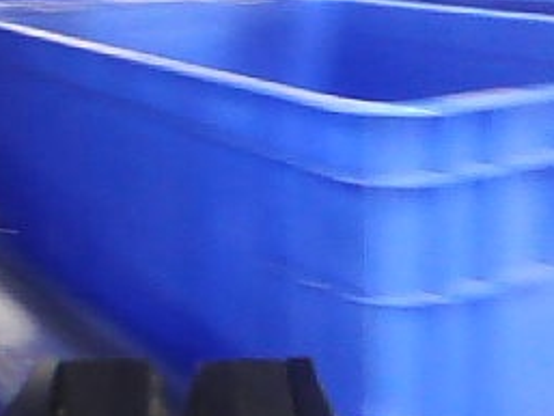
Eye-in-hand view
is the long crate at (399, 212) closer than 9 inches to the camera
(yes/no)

no

